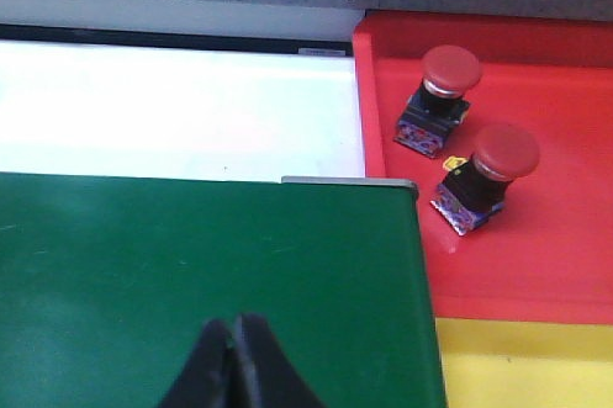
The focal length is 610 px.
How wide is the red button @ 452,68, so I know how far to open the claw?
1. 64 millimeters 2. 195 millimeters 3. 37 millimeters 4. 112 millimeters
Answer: 3
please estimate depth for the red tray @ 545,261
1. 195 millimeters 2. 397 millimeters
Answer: 2
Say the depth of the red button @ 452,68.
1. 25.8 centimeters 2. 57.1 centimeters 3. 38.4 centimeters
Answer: 3
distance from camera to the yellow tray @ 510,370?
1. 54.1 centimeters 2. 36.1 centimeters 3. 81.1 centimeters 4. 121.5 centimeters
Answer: 2
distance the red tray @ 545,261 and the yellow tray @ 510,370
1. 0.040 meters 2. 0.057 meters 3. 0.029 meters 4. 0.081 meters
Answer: 4
